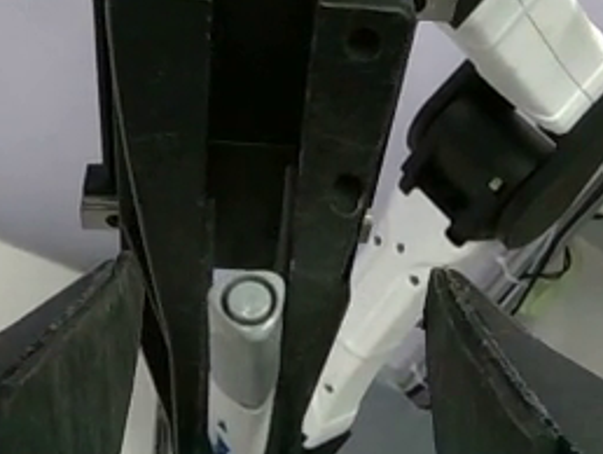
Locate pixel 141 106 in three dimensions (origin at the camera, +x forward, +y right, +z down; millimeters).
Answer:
(187, -33, -25)

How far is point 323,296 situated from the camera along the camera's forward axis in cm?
20.1

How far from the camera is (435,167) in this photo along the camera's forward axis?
21.65 inches

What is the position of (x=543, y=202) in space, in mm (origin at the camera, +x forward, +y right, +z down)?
(520, 138, -14)

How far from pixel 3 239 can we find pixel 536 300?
0.60 meters

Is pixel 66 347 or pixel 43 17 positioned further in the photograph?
pixel 43 17

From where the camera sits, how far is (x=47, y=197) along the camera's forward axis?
880 mm

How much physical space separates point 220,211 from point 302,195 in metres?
0.04

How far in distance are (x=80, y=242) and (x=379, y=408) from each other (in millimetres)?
354

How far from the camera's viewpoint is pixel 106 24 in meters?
0.18

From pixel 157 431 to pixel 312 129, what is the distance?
2.074 ft

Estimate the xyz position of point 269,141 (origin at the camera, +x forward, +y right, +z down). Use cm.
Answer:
(21.6, -0.7, -2.0)

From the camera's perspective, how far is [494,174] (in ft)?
1.71

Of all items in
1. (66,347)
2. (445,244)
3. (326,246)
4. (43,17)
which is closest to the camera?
(66,347)

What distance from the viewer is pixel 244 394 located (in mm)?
168

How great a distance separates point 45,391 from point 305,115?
0.340ft

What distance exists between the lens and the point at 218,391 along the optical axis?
171 millimetres

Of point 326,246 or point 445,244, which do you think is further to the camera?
point 445,244

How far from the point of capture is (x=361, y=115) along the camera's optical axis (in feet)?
0.63

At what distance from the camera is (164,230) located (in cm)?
19.6

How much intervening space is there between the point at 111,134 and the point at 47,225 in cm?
69.3

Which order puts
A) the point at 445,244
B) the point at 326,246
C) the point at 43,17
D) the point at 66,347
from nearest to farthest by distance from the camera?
1. the point at 66,347
2. the point at 326,246
3. the point at 445,244
4. the point at 43,17
